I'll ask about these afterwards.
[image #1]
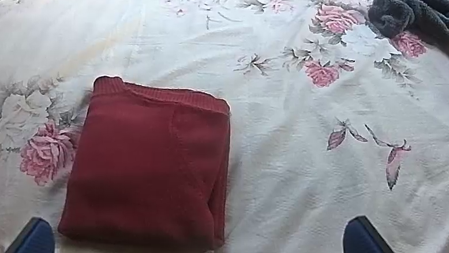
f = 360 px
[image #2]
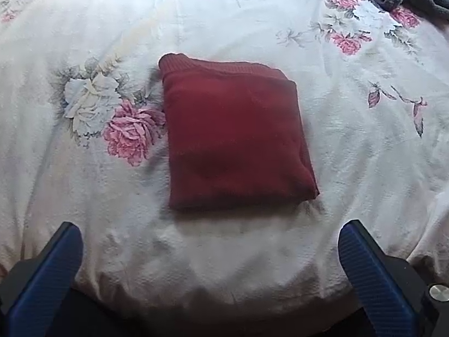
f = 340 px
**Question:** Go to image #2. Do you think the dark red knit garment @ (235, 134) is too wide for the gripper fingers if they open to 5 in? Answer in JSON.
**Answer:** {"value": true}

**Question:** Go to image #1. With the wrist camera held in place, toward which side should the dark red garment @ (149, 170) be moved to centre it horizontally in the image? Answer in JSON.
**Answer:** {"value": "right"}

